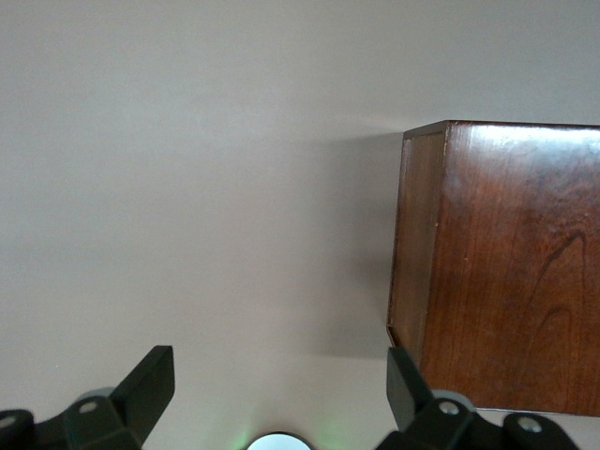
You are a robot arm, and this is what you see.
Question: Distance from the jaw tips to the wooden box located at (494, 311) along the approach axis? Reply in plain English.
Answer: To be level with the wooden box located at (494, 311), the gripper must still advance 25.3cm.

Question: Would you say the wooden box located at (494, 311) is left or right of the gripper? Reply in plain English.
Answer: To grasp the wooden box located at (494, 311), the jaws have to slide right.

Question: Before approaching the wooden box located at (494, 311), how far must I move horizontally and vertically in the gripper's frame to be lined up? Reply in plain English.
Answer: Aligning the claw with the wooden box located at (494, 311) in the gripper's own frame takes 23.3cm right and 5.6cm down.

